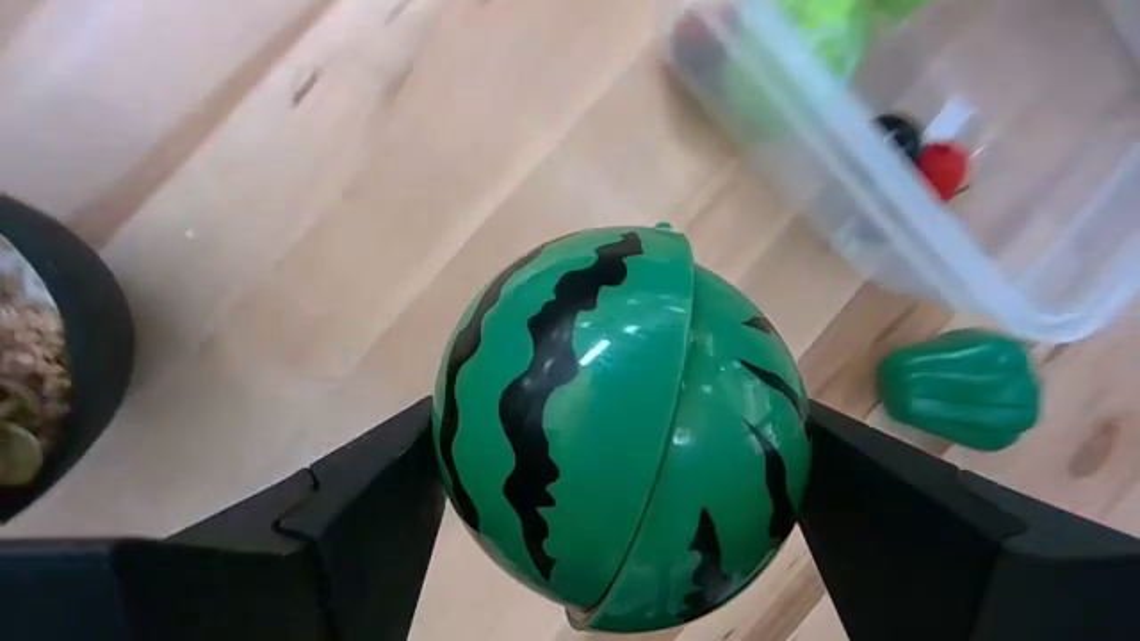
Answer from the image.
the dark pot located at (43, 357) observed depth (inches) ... 6
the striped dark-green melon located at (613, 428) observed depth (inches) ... 3
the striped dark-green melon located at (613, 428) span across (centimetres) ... 6
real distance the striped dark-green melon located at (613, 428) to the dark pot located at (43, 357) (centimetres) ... 15
